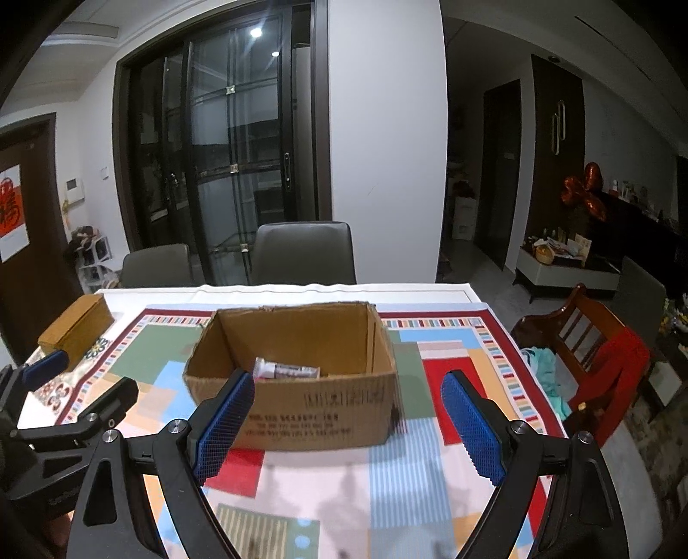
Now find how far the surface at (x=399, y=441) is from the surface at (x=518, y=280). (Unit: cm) 250.2 centimetres
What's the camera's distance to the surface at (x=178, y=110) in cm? 113.0 centimetres
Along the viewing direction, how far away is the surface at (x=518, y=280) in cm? 221.6 centimetres
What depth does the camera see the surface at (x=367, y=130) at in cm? 111.8 centimetres
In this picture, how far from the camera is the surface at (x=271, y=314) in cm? 37.0 centimetres
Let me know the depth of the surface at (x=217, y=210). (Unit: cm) 147.7 centimetres
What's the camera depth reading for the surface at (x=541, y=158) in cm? 163.7 centimetres
